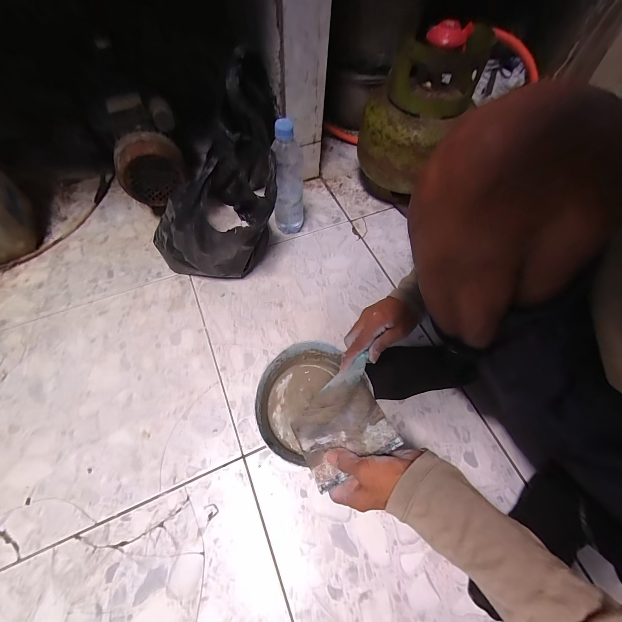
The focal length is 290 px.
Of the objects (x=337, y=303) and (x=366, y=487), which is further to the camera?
(x=337, y=303)

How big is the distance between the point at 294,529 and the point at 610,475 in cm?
39.5

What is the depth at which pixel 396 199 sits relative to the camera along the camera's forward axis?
2.368 feet

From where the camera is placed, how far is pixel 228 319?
593 mm

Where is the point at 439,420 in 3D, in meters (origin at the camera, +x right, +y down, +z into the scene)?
(0.225, 0.190, 0.507)

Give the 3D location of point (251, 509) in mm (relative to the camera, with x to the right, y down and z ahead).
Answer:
(-91, 303, 443)

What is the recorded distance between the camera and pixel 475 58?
0.557 metres

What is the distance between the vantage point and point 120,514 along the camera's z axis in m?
0.432

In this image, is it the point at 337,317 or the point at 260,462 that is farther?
the point at 337,317

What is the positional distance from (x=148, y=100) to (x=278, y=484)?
0.840 meters

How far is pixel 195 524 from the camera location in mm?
432

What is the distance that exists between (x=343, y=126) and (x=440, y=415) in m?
0.793

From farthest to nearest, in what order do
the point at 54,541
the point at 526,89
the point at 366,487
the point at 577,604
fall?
the point at 54,541 > the point at 366,487 > the point at 577,604 > the point at 526,89

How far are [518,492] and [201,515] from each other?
495mm

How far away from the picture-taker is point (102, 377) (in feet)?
1.754

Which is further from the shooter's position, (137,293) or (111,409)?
(137,293)

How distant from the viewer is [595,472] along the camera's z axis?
327 millimetres

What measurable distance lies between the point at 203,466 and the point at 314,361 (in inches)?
9.73

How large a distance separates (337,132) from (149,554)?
3.315 feet

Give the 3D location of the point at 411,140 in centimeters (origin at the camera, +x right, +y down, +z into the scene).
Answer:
(19.9, -33.8, 57.5)

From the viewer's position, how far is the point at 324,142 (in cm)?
84.1

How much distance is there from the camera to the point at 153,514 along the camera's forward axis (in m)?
0.434

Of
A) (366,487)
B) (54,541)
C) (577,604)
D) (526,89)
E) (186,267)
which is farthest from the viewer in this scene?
(186,267)
